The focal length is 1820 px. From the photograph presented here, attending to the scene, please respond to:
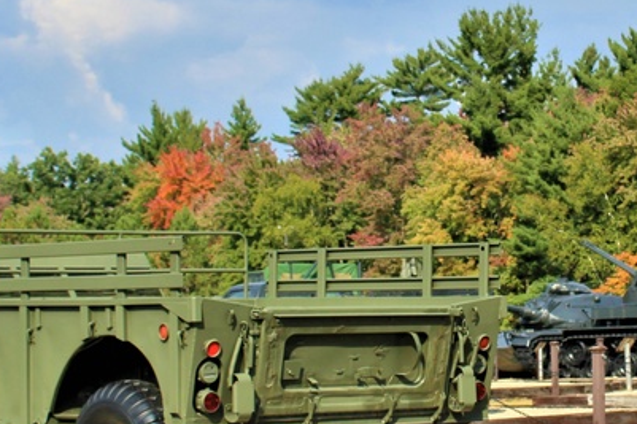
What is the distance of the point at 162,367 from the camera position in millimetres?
9212

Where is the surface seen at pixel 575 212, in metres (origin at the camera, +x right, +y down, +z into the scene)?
(8.22, 0.00, 57.79)

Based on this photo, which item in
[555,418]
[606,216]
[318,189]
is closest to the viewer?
[555,418]

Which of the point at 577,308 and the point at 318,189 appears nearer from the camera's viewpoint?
the point at 577,308

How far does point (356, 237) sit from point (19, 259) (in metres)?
57.1

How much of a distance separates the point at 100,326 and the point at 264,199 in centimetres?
5697

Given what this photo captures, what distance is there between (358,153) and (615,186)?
14.7 meters

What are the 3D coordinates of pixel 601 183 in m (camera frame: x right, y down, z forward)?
(8.88, -0.90, 56.78)

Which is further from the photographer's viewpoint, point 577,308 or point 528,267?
point 528,267

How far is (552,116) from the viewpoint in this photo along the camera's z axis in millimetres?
64370

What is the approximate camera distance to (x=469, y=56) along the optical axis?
78850 mm

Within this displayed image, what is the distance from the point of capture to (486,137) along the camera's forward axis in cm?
7268

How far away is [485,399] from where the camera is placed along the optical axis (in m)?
10.1

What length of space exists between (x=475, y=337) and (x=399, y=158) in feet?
194

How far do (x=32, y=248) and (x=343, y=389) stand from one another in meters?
2.36

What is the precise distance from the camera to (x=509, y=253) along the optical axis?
194 feet

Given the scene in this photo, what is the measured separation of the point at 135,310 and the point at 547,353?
27.7 metres

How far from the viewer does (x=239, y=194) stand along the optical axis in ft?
236

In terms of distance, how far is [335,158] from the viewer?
7120cm

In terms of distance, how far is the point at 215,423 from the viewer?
920 cm

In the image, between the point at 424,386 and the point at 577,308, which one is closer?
the point at 424,386

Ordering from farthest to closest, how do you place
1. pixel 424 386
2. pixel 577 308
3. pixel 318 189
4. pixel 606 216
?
pixel 318 189, pixel 606 216, pixel 577 308, pixel 424 386

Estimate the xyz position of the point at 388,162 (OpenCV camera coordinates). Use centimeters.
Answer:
(264, -186, 6894)
